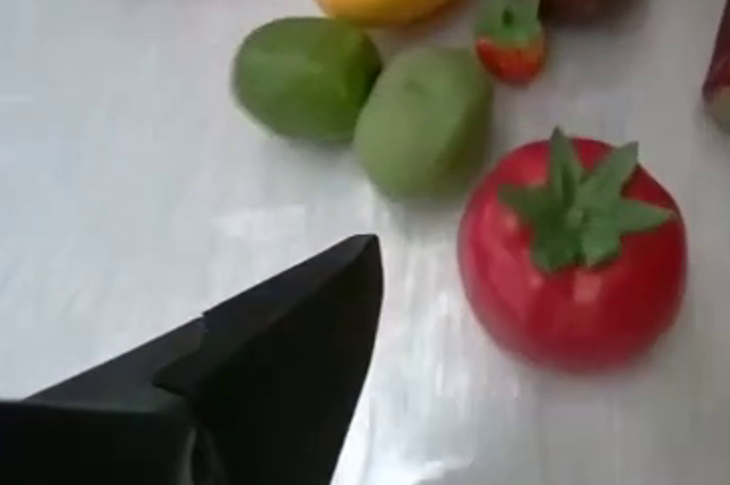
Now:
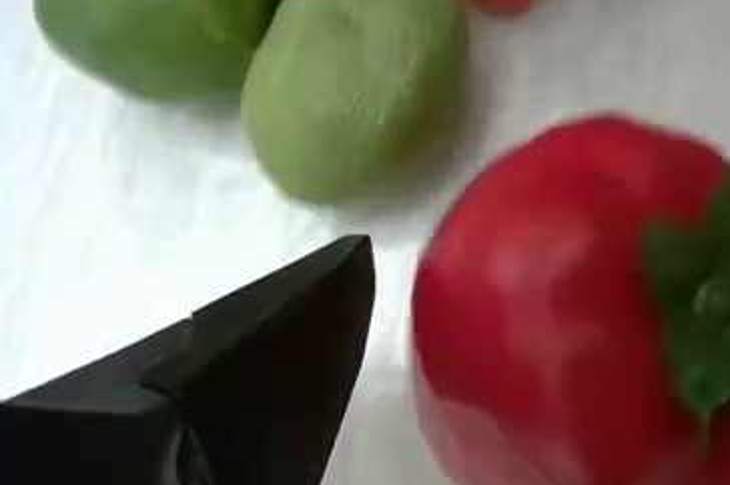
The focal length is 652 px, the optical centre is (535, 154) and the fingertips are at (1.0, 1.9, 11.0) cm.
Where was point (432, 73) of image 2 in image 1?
[471, 119]
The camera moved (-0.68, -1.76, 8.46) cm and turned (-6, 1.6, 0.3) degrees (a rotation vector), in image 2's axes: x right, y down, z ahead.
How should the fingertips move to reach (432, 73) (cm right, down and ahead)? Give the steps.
In image 1: (471, 119)
Lens distortion: small, but there's too little parallax to triangulate reliably
Depth: about 12.8 cm
Right of the camera = (x - centre x) * depth / focal length = (432 - 535) * 12.8 / 652 = -2.0 cm
Down from the camera = (y - centre y) * depth / focal length = (73 - 154) * 12.8 / 652 = -1.6 cm
From the fingertips = (right, down, depth) - fingertips = (-2.0, -1.6, 12.8) - (1.0, 1.9, 11.0) = (-3.0, -3.5, 1.8) cm
If I closed now, would that point be between the fingertips? no
